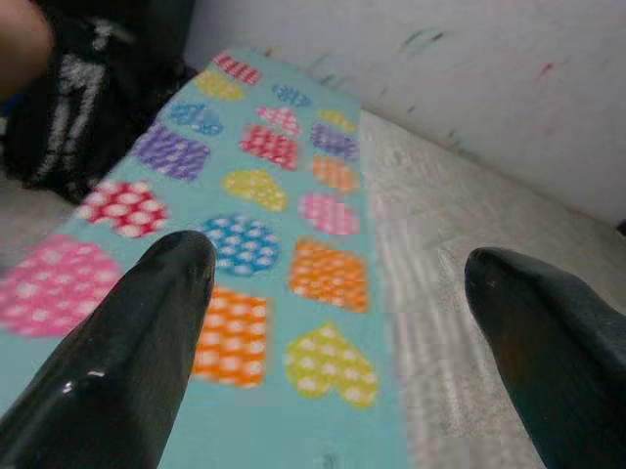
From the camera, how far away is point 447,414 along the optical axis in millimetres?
539

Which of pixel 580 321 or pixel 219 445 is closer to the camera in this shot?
pixel 580 321

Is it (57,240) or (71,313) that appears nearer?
(71,313)

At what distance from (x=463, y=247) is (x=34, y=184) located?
3.536ft

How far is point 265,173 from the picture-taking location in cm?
80.1

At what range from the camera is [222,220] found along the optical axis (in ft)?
2.112

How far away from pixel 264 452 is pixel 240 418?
4.2 cm

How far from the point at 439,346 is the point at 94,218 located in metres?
0.545

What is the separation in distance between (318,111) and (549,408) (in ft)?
3.755

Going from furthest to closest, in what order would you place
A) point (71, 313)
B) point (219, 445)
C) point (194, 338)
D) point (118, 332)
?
point (71, 313) > point (219, 445) > point (194, 338) > point (118, 332)

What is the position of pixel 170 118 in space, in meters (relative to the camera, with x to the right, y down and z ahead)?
(-0.293, -0.226, 0.787)

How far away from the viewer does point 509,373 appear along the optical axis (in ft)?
0.278

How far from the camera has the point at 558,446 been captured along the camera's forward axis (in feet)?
0.224

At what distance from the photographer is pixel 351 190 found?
904mm

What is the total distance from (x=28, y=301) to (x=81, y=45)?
80.0 cm

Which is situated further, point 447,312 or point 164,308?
point 447,312

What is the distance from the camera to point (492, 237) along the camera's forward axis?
3.425 feet

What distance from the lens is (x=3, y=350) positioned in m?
0.369

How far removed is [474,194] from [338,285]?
30.27 inches

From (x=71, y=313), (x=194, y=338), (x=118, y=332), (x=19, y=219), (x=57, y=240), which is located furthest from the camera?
(x=19, y=219)

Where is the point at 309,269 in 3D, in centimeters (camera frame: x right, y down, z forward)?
(-1.4, 5.9, 64.4)

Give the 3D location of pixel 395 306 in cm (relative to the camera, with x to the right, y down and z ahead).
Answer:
(12.9, 12.3, 66.4)

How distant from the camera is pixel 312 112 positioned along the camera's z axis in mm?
1121
